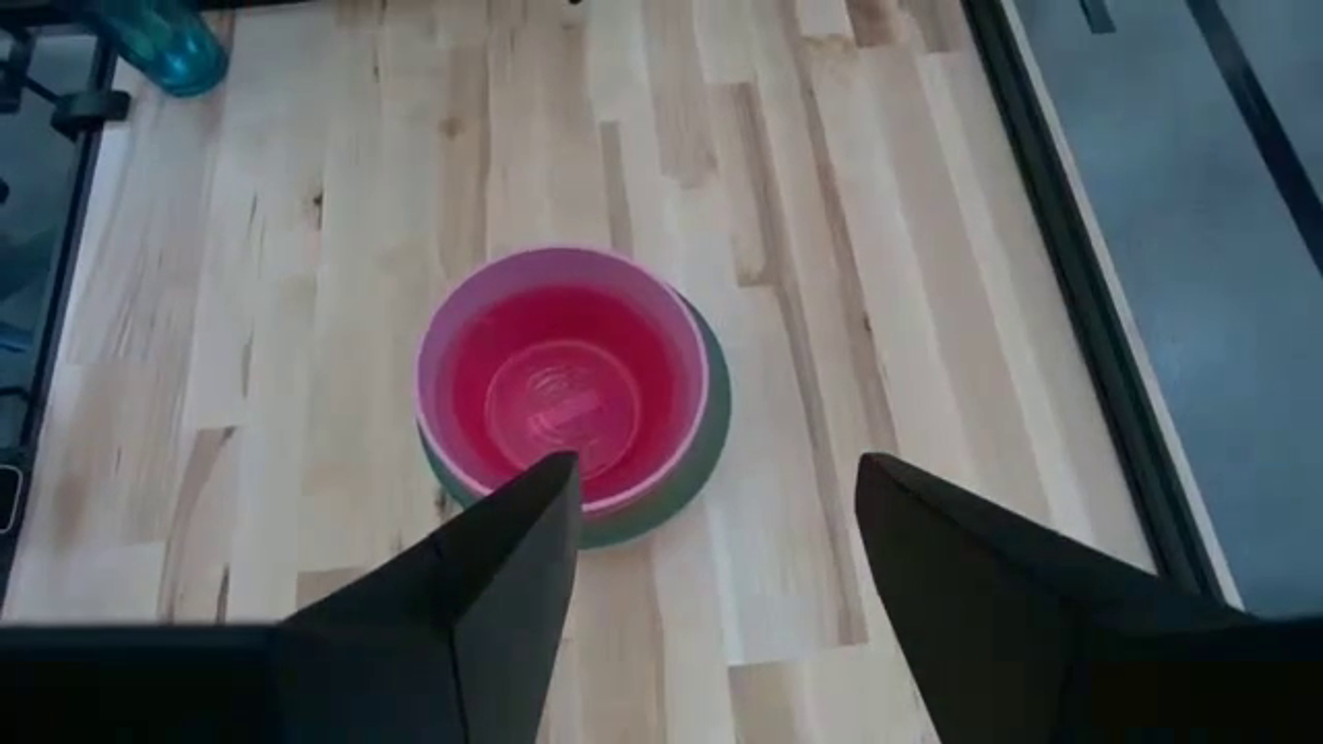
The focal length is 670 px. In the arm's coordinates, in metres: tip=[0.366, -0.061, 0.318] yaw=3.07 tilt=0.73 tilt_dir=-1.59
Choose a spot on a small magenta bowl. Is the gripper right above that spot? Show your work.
Small magenta bowl: at (563, 352)
Where the gripper would land: (703, 594)
Offset right in the picture ≈ -0.084 m
Offset up in the picture ≈ 0.139 m
Picture right, in the arm's axes = (cos(yaw), sin(yaw)) = (cos(3.07), sin(3.07)) = (-0.997, 0.072)
Picture up, in the arm's axes = (-sin(yaw), cos(yaw)) = (-0.072, -0.997)
Move = offset right × picture right + offset up × picture up = -0.084 × (-0.997, 0.072) + 0.139 × (-0.072, -0.997) = (0.074, -0.145) m
New position = tip + move = (0.366, -0.061) + (0.074, -0.145) = (0.440, -0.206) m
Length of the move = √(0.074² + (-0.145)²) = 0.163 m
Lined up (within 0.02 m)? 0.163 ≥ 0.02, so no
